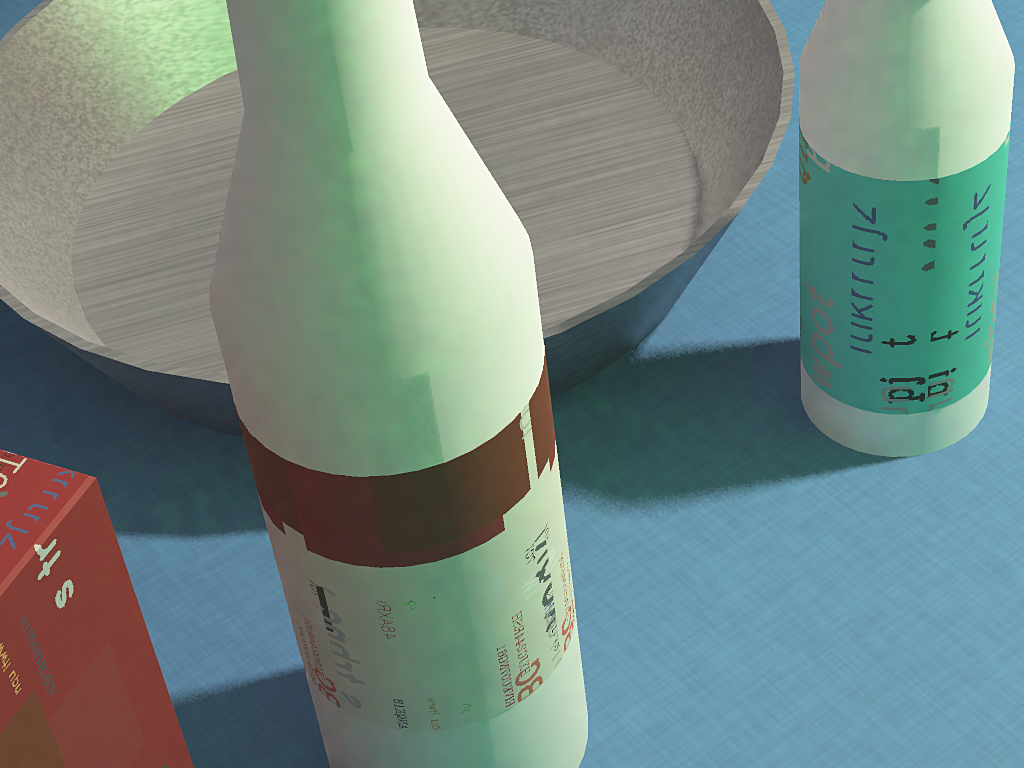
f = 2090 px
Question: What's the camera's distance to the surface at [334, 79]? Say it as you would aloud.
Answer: Three hundred thirty-seven millimetres

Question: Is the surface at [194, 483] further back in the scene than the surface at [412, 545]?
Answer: Yes

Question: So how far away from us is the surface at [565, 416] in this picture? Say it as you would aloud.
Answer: Five hundred fifty millimetres

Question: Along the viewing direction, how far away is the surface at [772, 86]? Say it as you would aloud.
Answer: Five hundred eighty millimetres

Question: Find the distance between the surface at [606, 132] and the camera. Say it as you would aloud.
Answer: Six hundred thirty-two millimetres

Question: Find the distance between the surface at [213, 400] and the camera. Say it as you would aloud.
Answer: Five hundred twenty-five millimetres

